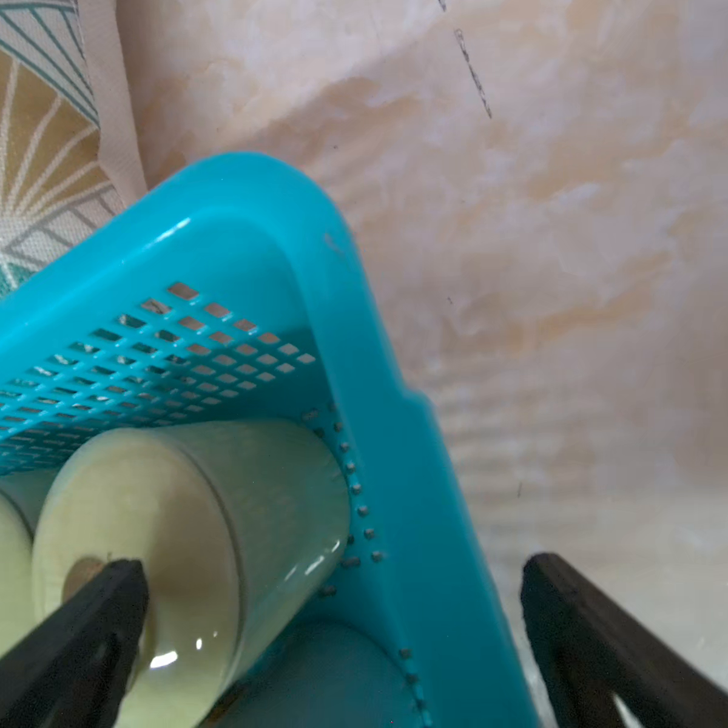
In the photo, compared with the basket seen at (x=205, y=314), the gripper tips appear lower.
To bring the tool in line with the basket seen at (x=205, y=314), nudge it left.
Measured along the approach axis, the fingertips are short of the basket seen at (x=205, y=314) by 5.7 cm.
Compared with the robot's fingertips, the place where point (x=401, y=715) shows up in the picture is lower.
